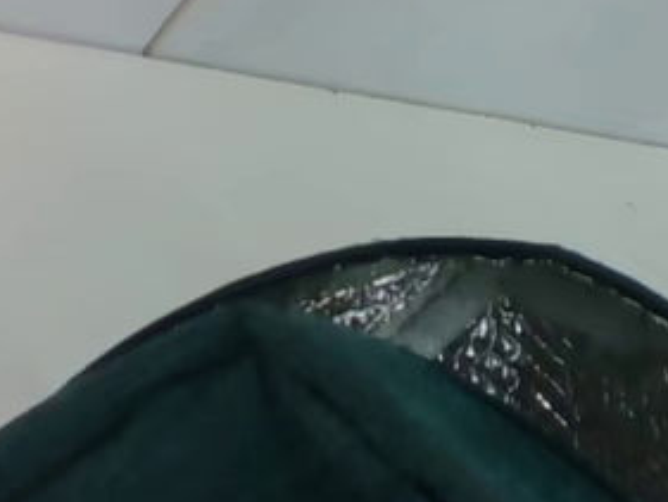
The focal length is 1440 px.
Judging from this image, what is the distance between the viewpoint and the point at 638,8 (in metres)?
0.628

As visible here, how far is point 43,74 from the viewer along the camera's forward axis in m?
0.485

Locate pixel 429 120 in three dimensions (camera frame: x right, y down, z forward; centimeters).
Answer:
(4.1, -5.6, 62.9)

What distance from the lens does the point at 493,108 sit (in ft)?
2.162

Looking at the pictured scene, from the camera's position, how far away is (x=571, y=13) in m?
0.612

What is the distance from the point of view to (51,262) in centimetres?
43.4

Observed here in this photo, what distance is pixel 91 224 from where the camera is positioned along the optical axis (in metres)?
0.455

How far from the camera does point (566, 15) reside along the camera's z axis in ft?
2.008

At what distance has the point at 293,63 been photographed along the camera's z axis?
0.566 metres

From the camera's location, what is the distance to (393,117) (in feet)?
2.007
